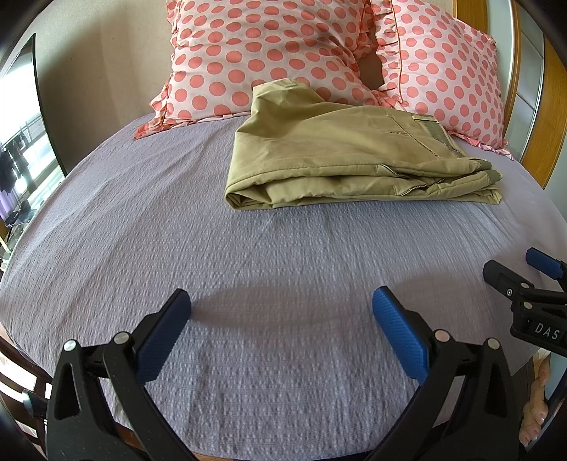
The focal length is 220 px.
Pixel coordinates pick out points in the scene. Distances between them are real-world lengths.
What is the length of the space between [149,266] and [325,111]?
28.6 centimetres

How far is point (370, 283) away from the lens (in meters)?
0.121

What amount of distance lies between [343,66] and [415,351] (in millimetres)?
466

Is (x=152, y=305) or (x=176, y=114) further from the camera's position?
(x=176, y=114)

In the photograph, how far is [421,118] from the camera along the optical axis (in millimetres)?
282

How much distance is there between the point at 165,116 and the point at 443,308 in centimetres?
47.8

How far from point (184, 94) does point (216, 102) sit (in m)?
0.067

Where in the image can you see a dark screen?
(25,106)

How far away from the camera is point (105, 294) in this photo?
107 millimetres

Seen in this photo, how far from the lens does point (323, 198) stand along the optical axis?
161 mm

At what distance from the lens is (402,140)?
0.209 metres

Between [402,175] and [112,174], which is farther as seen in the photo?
[112,174]

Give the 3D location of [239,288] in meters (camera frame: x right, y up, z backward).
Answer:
(-0.025, -0.032, -0.120)

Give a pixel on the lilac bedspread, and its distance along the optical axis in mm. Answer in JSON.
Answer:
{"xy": [248, 266], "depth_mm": 130}

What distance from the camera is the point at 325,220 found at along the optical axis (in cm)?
15.8

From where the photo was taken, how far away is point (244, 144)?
18.5 centimetres

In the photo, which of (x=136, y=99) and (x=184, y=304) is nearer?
(x=184, y=304)

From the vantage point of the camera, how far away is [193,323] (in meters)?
0.104

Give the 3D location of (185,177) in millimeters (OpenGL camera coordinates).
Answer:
(-98, 56, -200)
